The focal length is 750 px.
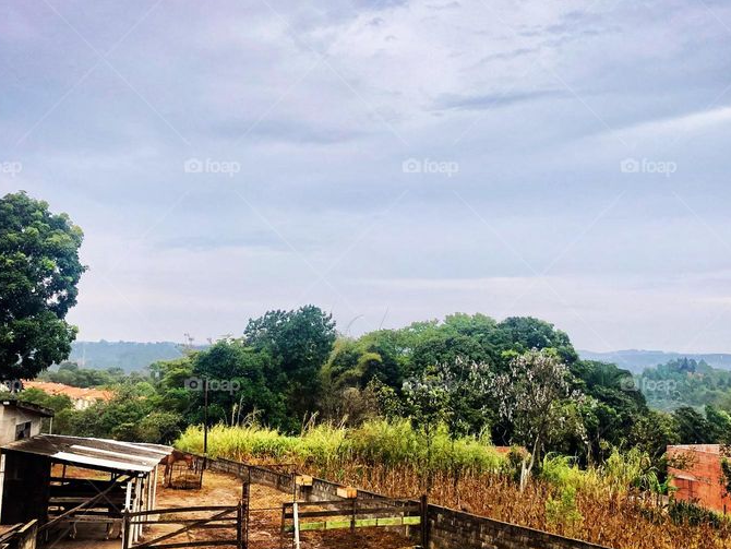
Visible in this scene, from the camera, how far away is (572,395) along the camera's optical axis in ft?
88.7

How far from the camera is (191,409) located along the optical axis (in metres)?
38.1

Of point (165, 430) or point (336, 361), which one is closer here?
point (165, 430)

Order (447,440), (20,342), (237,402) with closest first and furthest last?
(447,440) → (20,342) → (237,402)

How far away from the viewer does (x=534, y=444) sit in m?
26.5

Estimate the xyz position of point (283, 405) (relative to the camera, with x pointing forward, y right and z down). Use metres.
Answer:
(40.32, -4.29, 6.88)

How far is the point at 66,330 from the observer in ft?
109

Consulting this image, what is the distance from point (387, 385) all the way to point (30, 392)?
2112cm

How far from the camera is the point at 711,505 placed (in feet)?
97.8

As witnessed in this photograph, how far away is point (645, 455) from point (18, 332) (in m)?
24.8

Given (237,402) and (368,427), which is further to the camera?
(237,402)

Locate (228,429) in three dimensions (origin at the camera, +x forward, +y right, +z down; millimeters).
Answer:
(31519, -5558, 6323)

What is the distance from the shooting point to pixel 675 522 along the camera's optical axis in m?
14.3

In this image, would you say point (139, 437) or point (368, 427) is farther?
point (139, 437)

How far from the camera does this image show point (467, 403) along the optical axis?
102 feet

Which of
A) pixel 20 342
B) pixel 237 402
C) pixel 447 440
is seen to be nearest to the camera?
pixel 447 440

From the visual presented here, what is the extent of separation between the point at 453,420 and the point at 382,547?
14.4 meters

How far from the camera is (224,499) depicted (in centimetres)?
2222

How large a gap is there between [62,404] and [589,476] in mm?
31045

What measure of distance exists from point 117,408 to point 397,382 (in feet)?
51.3

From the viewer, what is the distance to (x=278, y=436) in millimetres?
33169

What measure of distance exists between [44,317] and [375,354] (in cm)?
1820

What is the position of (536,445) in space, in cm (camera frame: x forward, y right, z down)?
(2554, 581, 581)
